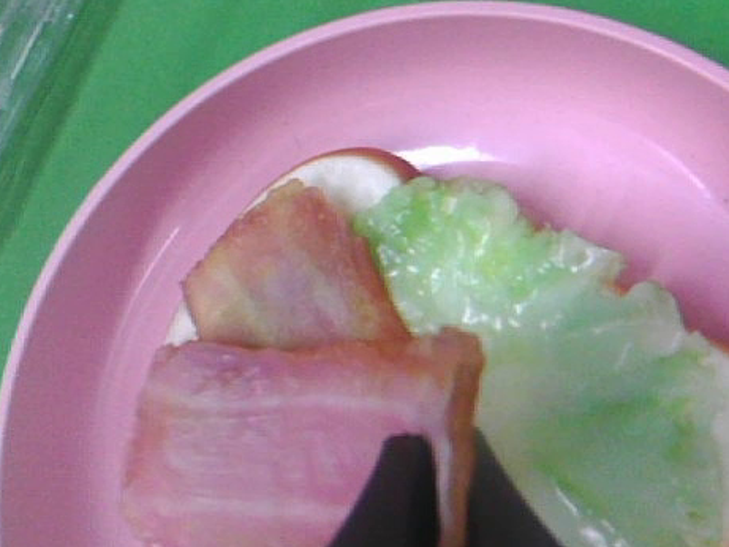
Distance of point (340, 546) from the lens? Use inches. It's roughly 3.4 in from the lens.
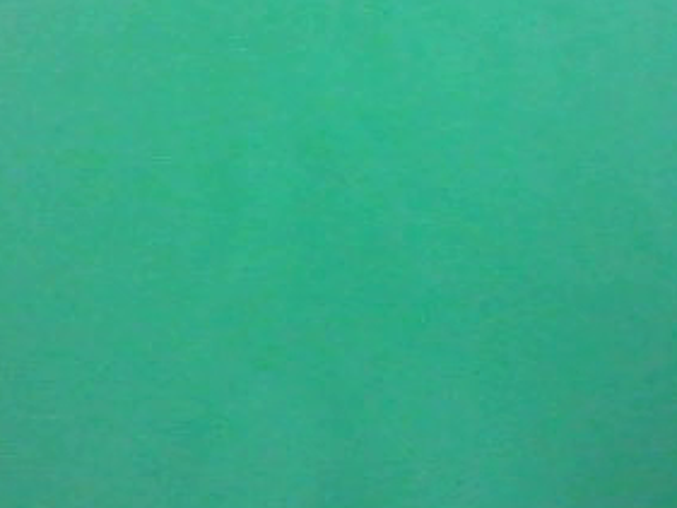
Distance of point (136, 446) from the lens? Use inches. It's roughly 13.3 in from the lens.
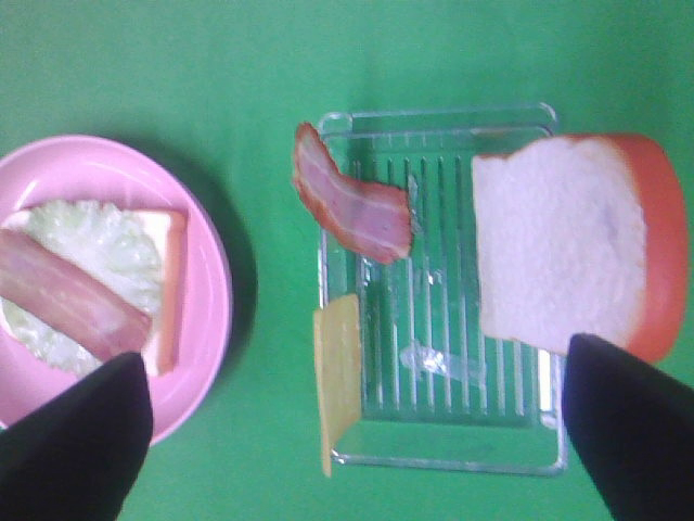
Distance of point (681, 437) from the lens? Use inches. It's roughly 3.2 in from the lens.
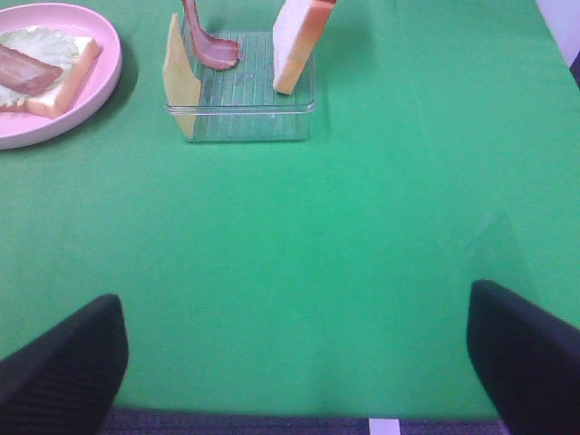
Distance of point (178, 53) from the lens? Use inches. It's roughly 16.4 in from the lens.
